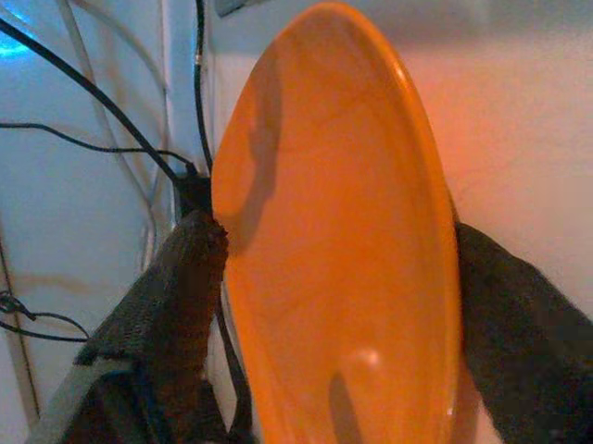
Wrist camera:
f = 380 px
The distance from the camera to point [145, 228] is 39.4 centimeters.
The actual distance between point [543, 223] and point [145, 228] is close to 38.4 centimeters.
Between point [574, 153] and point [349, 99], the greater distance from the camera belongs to point [349, 99].
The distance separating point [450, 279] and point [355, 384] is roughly 7.8 centimeters.
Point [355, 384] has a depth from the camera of 14.3 centimeters.
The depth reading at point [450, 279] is 8.4 centimeters.
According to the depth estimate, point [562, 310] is 6.7 centimeters from the camera.
